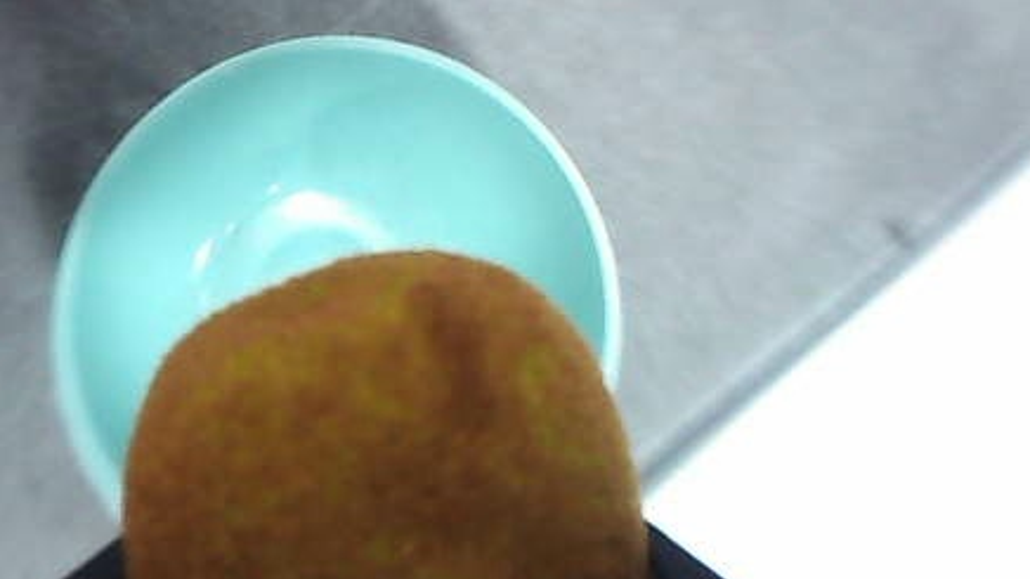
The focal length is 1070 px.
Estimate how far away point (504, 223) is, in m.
0.256
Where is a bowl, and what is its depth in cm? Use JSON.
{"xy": [303, 187], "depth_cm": 27.3}
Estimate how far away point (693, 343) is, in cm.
29.5
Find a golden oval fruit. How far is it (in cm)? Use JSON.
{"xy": [388, 556], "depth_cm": 9.6}
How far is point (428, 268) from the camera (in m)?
0.106
